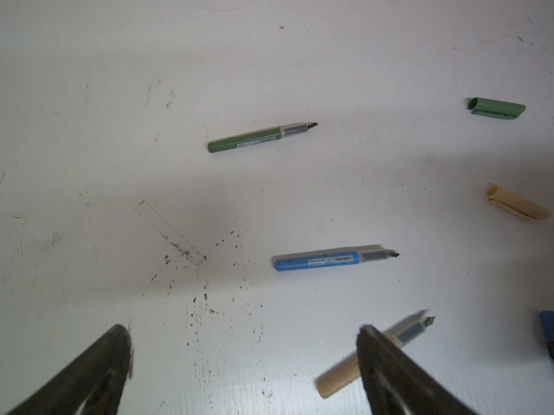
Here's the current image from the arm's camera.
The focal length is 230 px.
Q1. If I flick the green pen cap at pixel (502,110) sideways toward whichever left-or-right border of the image is closest, does it go left or right? Format: JSON
A1. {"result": "right"}

Q2. Of the left or right border of the picture, which does the green pen cap at pixel (502,110) sit nearer to? Format: JSON
A2. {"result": "right"}

